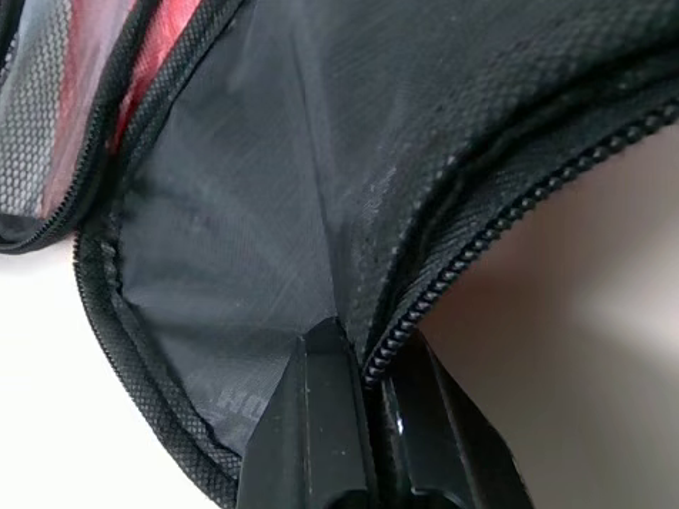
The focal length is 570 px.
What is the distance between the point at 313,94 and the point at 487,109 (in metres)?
0.056

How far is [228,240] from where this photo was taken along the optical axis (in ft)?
0.415

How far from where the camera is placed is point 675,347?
0.089m

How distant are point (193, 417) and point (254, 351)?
0.070 ft

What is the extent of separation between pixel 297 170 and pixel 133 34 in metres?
0.083

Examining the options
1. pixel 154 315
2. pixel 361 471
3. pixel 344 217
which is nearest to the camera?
pixel 361 471

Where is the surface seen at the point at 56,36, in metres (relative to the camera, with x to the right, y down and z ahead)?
(-0.092, -0.071, 0.179)

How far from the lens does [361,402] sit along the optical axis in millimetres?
68

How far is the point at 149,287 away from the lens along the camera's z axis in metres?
0.144

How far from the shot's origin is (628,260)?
92 millimetres

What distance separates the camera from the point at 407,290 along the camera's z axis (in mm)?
72

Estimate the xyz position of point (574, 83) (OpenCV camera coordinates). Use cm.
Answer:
(2.4, -1.8, 6.2)

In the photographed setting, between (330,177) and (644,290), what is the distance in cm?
5.6

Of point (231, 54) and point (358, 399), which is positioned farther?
point (231, 54)

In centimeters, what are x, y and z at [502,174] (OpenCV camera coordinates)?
(1.8, -0.9, 6.5)

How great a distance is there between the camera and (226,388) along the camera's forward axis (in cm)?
11.7

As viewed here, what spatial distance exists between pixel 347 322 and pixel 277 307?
0.116 feet

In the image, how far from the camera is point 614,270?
93 mm

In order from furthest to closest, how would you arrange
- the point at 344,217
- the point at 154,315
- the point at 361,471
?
the point at 154,315 > the point at 344,217 > the point at 361,471

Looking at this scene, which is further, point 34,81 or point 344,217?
point 34,81

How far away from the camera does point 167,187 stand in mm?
148

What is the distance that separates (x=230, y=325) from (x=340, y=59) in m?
0.059
